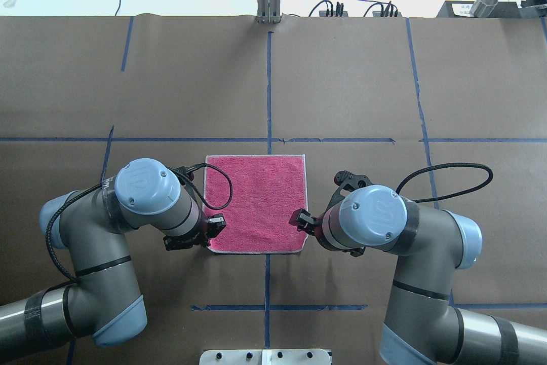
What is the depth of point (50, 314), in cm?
46.5
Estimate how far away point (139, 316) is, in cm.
50.2
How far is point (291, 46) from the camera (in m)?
0.997
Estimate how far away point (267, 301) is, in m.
0.761
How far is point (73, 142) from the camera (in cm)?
89.1
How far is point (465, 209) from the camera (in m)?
0.833
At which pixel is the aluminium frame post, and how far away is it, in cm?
(268, 11), 99.2 cm
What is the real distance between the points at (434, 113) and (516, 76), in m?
0.273
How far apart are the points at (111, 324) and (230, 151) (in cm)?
49.8
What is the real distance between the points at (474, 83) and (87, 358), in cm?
114.3
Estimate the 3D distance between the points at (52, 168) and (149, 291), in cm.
39.4
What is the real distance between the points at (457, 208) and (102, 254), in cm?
75.1
